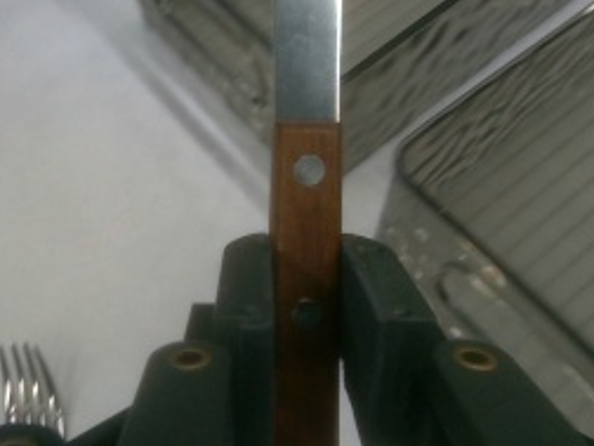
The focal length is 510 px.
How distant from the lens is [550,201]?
0.24 metres

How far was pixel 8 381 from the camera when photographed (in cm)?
20.4

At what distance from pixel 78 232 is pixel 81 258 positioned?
1.3cm

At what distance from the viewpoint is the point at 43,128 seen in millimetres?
255

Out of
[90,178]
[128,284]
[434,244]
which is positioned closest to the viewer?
[434,244]

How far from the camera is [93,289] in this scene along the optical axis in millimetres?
221

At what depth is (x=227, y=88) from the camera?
24.0 cm

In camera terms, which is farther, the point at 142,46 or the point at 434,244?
the point at 142,46

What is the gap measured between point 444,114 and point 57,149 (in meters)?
0.19

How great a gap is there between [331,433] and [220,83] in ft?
0.63

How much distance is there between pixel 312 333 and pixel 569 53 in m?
0.17

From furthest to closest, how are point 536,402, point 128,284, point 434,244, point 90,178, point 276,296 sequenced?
1. point 90,178
2. point 128,284
3. point 434,244
4. point 276,296
5. point 536,402

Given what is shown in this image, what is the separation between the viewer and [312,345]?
87 mm

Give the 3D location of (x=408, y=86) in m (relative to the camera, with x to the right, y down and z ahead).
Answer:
(0.045, -0.055, 0.213)

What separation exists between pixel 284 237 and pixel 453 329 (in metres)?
0.13

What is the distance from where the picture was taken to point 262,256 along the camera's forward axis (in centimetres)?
8.7

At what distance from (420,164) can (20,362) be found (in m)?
0.18

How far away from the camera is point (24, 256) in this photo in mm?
226

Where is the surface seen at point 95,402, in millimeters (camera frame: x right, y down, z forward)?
(-83, 73, 201)

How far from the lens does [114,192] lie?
240mm

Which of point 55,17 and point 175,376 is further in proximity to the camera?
point 55,17

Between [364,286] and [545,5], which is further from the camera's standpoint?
[545,5]

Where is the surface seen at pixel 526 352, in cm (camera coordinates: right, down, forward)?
(7.4, 4.2, 17.0)
